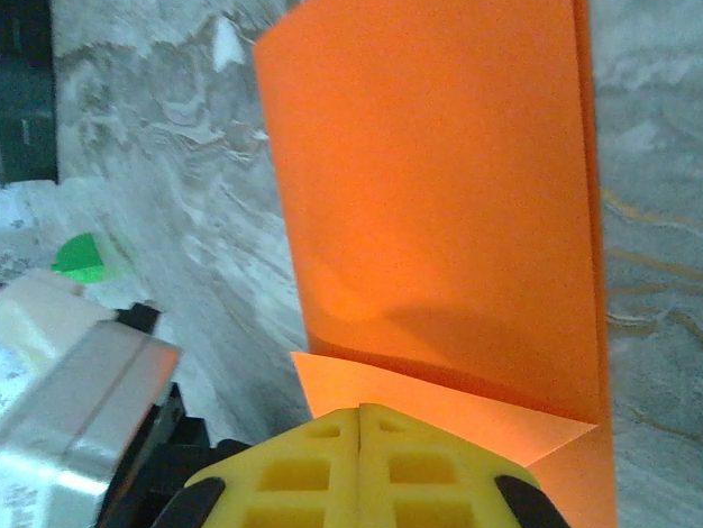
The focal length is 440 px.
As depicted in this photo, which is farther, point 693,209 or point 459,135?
point 459,135

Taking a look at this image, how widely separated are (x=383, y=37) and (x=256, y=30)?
5.7 cm

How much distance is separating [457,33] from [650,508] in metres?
0.105

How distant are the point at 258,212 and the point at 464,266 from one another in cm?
9.0

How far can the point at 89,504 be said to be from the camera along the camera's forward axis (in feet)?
0.338

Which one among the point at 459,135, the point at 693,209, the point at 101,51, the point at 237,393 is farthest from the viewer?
the point at 101,51

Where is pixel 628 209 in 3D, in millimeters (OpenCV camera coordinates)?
(50, -10, 78)

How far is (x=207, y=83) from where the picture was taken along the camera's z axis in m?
0.174

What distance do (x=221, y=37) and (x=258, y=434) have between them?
172mm

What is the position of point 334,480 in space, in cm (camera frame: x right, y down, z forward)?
(-0.3, 3.1, 6.4)

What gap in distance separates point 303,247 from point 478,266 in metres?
0.067

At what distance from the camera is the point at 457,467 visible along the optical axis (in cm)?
6.6

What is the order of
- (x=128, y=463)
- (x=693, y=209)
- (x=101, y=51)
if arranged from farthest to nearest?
(x=101, y=51) → (x=128, y=463) → (x=693, y=209)

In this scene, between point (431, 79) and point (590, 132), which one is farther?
point (431, 79)

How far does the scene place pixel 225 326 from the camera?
0.211 metres

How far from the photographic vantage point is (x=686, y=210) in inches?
2.82

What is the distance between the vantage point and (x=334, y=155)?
0.427 ft

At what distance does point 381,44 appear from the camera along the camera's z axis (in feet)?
0.358

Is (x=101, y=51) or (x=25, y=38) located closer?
(x=101, y=51)

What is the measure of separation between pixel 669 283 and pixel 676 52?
38 millimetres

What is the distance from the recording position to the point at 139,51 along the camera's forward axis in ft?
0.704

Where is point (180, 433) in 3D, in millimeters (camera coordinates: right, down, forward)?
(-73, 72, 187)

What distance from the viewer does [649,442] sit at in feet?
0.274
